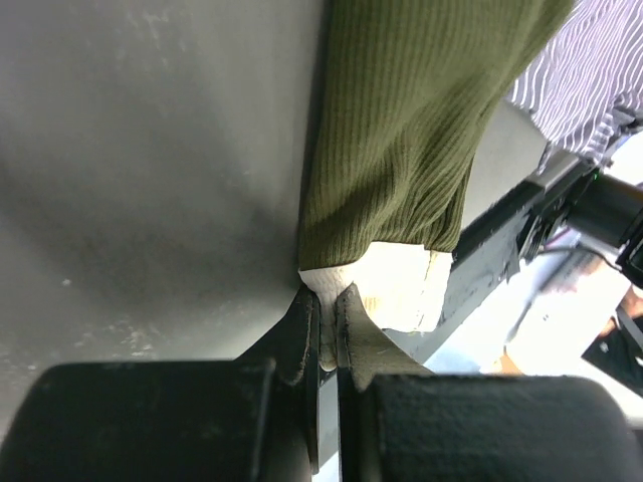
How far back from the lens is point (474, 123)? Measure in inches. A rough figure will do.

Approx. 5 inches

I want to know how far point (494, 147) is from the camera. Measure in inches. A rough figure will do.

Approx. 8 inches

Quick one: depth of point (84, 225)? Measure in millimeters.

Approx. 79 millimeters

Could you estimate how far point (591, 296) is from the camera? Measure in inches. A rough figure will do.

Approx. 28 inches

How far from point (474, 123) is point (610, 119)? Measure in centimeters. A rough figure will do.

Approx. 23 centimeters

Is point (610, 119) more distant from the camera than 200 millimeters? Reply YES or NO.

YES

